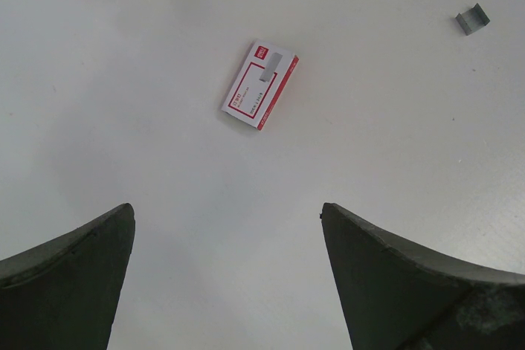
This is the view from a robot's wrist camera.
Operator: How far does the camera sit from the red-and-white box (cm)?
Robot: 27.2
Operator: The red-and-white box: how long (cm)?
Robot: 6.8
